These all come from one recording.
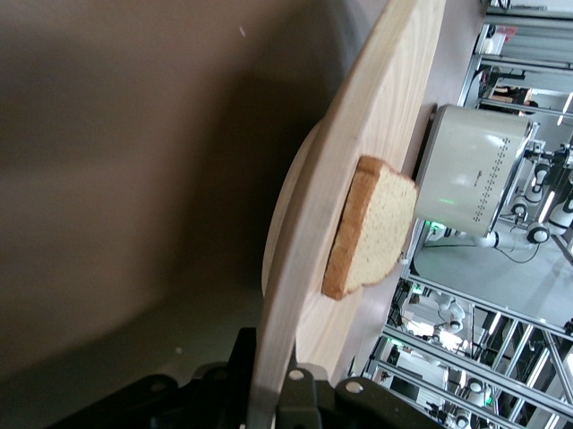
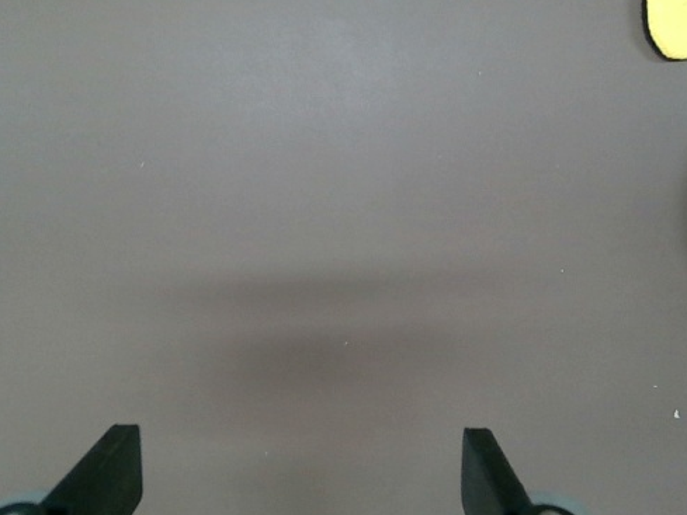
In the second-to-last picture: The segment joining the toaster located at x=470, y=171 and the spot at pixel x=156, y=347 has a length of 0.676 m.
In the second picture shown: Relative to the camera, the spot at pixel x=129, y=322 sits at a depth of 0.610 m.
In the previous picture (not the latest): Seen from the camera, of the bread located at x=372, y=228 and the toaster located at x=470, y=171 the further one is the toaster.
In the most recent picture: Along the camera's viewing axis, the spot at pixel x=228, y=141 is 0.573 m out.
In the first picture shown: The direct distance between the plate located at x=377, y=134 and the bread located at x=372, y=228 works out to 0.080 m.
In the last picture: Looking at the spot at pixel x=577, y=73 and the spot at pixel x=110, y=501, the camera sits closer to the spot at pixel x=110, y=501.
